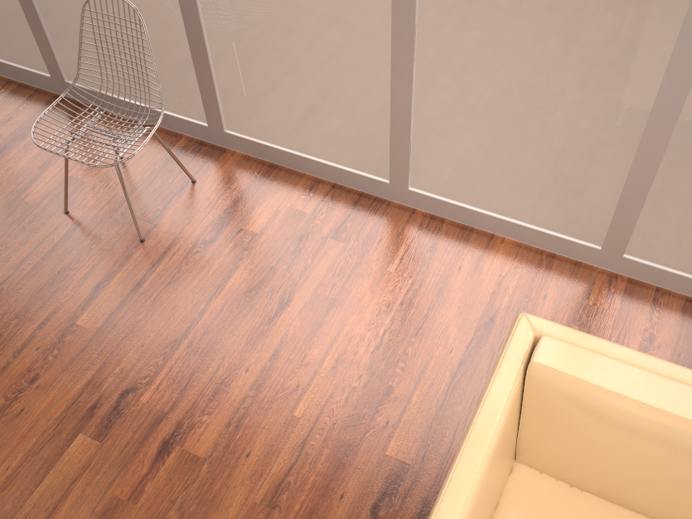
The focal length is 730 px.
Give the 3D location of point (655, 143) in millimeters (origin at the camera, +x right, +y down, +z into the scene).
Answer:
(1150, -427, 2727)

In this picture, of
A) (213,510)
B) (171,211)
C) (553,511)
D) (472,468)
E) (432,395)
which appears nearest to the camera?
(472,468)

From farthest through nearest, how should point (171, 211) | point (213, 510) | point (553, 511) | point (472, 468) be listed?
point (171, 211), point (213, 510), point (553, 511), point (472, 468)

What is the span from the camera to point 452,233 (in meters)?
3.47

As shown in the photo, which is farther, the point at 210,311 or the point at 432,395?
the point at 210,311

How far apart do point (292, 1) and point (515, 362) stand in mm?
1807

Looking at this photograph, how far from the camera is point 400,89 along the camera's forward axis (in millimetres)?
3104

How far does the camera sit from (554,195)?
3.13 m

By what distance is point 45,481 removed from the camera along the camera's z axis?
2.71 metres

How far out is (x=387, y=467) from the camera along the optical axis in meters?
2.70

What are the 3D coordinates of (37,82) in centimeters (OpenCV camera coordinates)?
(-173, -99, 426)

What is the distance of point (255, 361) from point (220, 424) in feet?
1.03

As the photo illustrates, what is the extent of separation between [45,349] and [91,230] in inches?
27.0

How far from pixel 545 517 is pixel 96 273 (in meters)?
2.26

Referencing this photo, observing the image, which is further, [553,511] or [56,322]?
[56,322]

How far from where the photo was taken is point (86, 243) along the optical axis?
3511 millimetres

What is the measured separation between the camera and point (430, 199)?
11.4ft

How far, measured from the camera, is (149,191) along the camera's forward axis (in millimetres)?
3726

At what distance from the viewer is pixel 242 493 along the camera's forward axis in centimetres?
265

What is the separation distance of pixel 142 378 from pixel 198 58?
5.01 ft

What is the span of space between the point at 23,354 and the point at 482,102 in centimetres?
217

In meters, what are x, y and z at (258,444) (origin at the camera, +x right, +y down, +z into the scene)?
(-0.34, 0.71, 2.78)

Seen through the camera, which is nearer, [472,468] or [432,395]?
[472,468]
